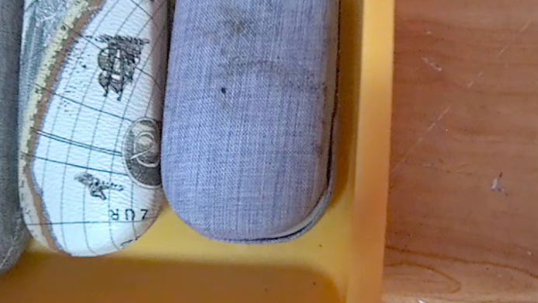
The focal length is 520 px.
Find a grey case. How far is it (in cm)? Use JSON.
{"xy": [251, 67], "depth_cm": 17.9}
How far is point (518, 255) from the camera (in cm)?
18.4
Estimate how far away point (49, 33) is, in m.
0.20
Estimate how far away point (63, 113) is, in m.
0.19
